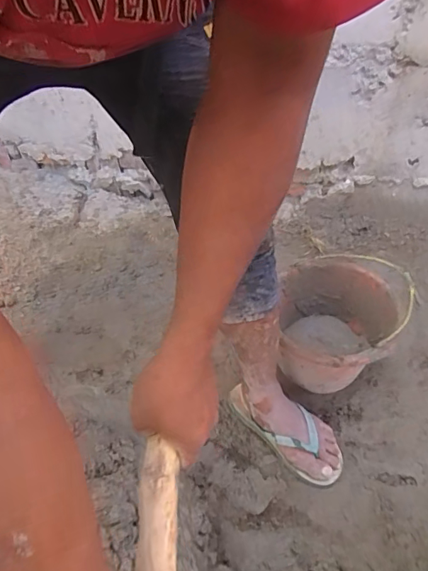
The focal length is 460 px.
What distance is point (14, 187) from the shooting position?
1.429 meters

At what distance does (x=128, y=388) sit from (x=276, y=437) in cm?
33.6

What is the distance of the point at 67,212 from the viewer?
1.397m

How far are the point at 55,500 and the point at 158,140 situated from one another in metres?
0.418

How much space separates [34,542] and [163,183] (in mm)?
481

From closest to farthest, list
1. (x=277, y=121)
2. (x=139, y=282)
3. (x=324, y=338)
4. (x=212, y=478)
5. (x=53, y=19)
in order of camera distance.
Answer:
1. (x=53, y=19)
2. (x=277, y=121)
3. (x=212, y=478)
4. (x=324, y=338)
5. (x=139, y=282)

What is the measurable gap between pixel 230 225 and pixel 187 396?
6.15 inches

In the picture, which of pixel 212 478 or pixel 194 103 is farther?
pixel 212 478

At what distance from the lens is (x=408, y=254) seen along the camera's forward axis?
1.340m

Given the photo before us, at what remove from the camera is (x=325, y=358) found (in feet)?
2.805

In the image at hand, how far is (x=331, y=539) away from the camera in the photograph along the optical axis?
0.778m

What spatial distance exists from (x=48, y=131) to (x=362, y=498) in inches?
48.49

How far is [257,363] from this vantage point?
0.846 metres

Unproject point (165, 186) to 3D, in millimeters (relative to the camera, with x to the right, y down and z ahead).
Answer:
(-70, -141, 656)

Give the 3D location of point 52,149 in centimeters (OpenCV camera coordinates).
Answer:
(-48.5, -40.8, 137.7)

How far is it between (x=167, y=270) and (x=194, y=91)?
73.7 cm

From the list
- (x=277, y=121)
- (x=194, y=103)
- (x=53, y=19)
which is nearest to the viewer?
(x=53, y=19)

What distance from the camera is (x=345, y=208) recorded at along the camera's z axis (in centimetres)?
140.2

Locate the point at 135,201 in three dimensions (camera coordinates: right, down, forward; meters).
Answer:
(-0.246, -0.260, 1.426)

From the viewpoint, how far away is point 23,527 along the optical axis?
29.1 cm

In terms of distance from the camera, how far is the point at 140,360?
3.444 ft

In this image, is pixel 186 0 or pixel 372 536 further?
pixel 372 536

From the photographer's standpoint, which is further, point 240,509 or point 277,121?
point 240,509
